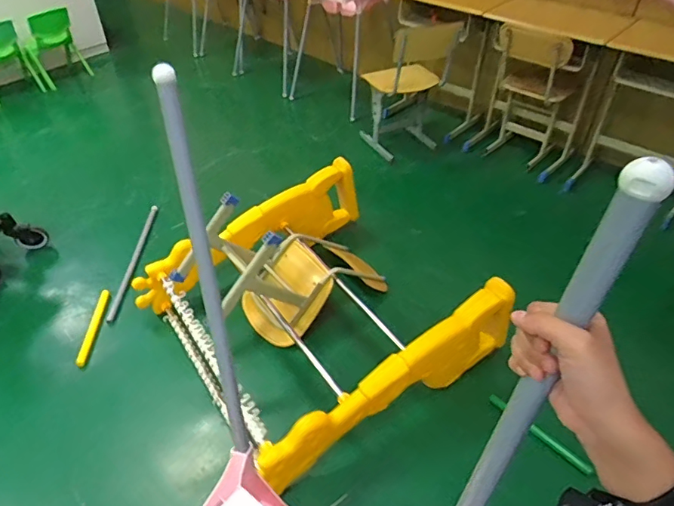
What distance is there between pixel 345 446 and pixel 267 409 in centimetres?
32.8

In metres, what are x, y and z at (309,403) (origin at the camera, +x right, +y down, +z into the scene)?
(-0.103, 0.552, 1.817)

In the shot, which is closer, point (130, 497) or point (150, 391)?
point (130, 497)

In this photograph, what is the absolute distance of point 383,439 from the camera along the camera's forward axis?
166.9cm

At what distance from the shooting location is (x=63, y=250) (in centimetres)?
239.9

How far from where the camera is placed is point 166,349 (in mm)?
1898

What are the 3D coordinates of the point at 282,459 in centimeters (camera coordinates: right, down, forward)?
(-15.0, 56.8, 136.2)

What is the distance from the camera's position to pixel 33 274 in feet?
7.505

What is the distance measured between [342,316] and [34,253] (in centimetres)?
153.1

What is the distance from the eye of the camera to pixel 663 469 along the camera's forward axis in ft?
1.147

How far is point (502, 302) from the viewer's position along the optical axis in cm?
163.2

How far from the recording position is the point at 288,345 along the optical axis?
73.89 inches

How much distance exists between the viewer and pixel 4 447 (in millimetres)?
1631

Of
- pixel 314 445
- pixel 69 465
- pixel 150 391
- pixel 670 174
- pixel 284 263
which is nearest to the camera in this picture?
pixel 670 174

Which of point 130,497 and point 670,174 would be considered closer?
point 670,174

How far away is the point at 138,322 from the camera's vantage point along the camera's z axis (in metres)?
1.995

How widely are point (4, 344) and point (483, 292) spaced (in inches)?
74.44

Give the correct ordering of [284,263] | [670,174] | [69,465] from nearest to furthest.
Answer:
[670,174]
[69,465]
[284,263]

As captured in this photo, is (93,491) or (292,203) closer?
(93,491)

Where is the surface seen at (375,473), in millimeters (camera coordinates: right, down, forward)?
(125, 723, 1625)

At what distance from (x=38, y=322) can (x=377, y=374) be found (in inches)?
59.73

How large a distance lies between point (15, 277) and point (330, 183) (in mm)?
1507

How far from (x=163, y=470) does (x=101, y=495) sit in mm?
189
